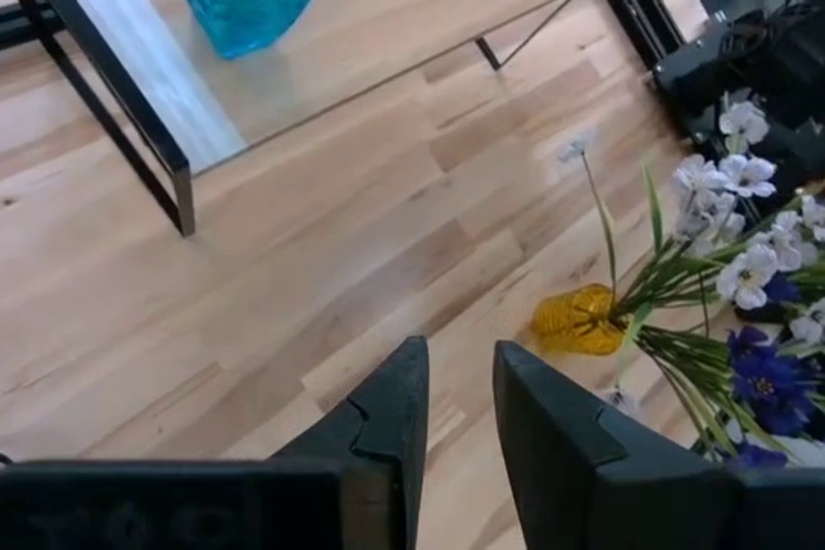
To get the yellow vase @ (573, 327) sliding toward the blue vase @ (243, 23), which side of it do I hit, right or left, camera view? right
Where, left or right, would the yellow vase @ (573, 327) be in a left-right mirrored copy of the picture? left
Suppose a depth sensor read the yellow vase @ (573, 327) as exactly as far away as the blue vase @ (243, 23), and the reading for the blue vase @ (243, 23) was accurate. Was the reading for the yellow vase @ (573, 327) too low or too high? too low
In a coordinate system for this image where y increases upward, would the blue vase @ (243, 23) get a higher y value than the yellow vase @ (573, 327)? yes
